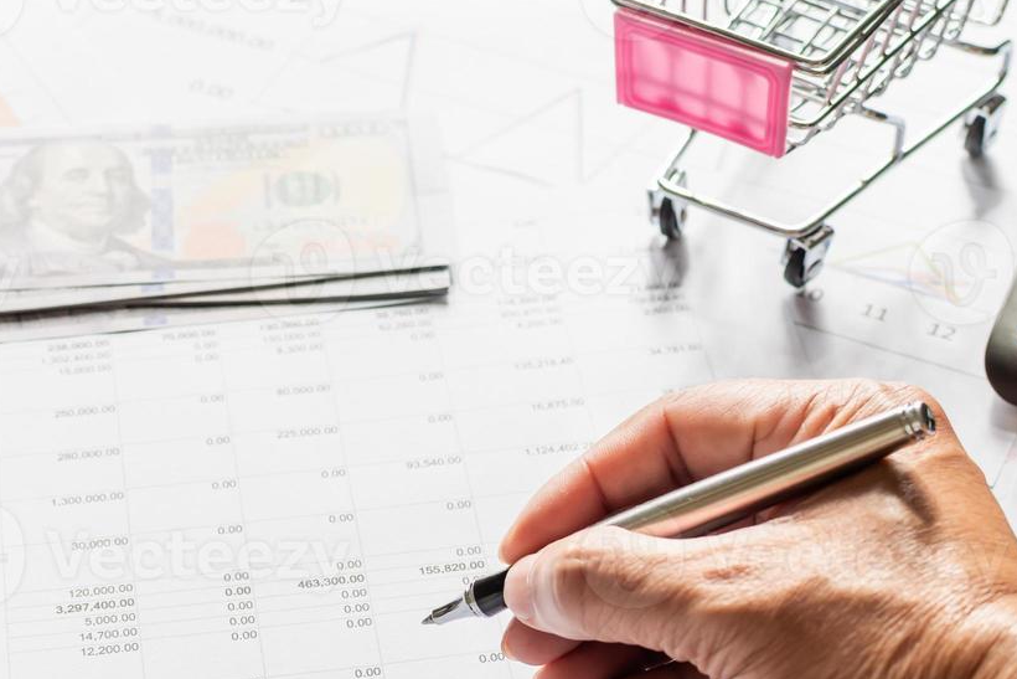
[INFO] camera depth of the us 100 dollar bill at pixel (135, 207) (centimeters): 53
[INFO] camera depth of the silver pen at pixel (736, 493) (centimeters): 43
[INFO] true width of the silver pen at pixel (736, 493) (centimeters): 1
